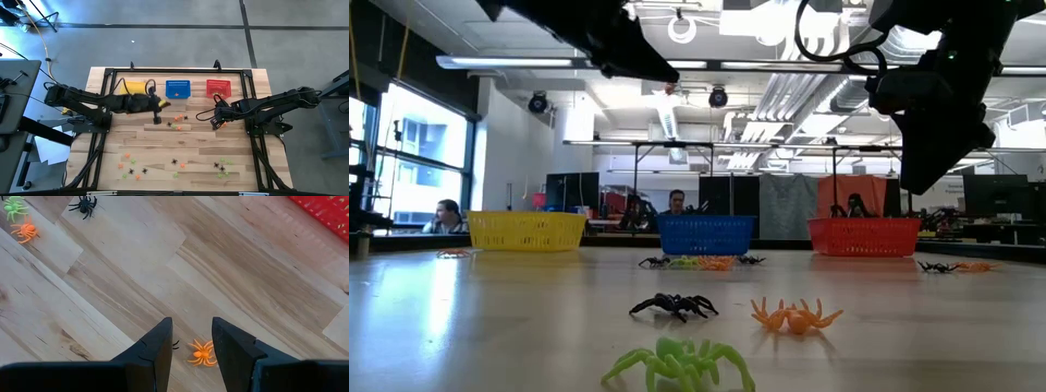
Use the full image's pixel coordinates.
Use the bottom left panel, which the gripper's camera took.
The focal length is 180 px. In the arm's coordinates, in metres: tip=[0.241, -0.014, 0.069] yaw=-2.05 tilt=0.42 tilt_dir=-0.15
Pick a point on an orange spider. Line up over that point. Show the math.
Orange spider: at (201, 353)
Going straight down, the gripper lands at: (199, 314)
Offset right in the image ≈ 0.002 m
Offset up in the image ≈ -0.042 m
Image right, in the arm's axes = (cos(yaw), sin(yaw)) = (cos(-2.05), sin(-2.05)) = (-0.461, -0.887)
Image up, in the arm's axes = (-sin(yaw), cos(yaw)) = (0.887, -0.461)
Move = offset right × image right + offset up × image up = 0.002 × (-0.461, -0.887) + (-0.042) × (0.887, -0.461) = (-0.038, 0.018) m
New position = tip + move = (0.241, -0.014) + (-0.038, 0.018) = (0.203, 0.004) m
Distance to move = √((-0.038)² + 0.018²) = 0.042 m
Lined up already (within 0.02 m)? 0.042 ≥ 0.02, so no
